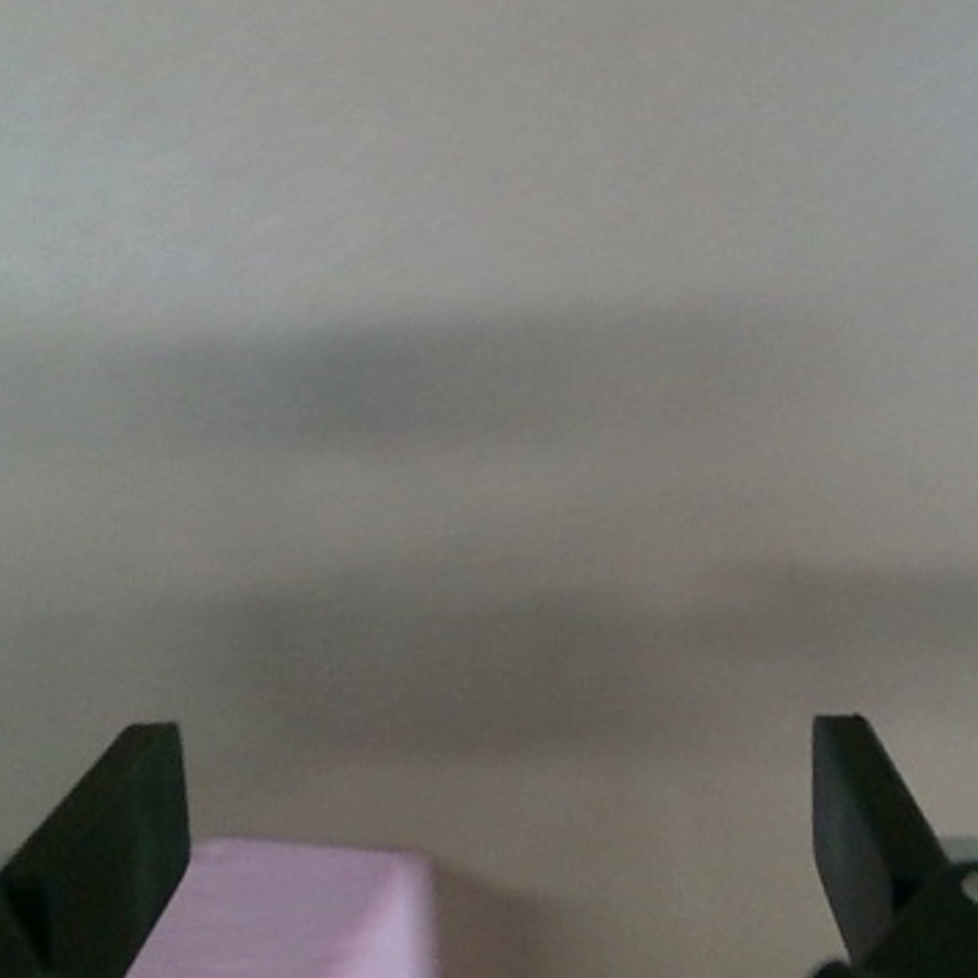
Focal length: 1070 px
* **axial distance tip to the pink block:** 81 mm.
* **the pink block left/right from fingers:** 61 mm left.
